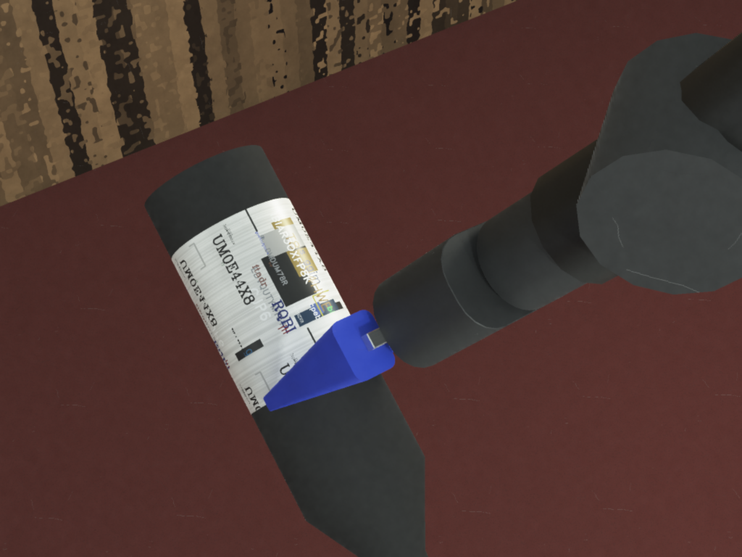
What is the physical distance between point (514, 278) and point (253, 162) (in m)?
0.24

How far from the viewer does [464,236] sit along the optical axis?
1.950ft

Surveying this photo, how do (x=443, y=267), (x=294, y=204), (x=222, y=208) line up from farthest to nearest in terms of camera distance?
1. (x=294, y=204)
2. (x=222, y=208)
3. (x=443, y=267)

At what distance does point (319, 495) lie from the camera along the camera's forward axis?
0.71m

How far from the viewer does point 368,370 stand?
2.008 ft

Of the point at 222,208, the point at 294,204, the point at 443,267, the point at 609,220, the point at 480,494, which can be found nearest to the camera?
the point at 609,220

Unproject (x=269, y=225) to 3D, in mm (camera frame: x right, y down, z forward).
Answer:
(-64, -34, 731)

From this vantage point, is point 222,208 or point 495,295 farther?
point 222,208

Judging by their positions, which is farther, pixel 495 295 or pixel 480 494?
pixel 480 494

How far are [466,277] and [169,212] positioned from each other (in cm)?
23.7

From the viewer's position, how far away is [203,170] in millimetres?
727

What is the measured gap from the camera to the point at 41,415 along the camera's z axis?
206.6 cm

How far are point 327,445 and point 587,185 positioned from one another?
0.29 m

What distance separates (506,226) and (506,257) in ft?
0.05

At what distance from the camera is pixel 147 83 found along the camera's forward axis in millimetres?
2484

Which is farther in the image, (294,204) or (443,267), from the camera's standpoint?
(294,204)

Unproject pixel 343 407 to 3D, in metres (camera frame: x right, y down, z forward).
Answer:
(-0.017, 0.080, 0.714)

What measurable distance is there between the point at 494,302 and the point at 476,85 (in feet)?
7.27

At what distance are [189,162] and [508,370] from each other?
0.89m

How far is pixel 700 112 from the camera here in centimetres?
47.8

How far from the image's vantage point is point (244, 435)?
2.03 metres

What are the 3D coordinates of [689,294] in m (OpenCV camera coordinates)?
(0.628, 0.032, 2.261)

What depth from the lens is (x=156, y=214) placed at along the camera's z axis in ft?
2.44
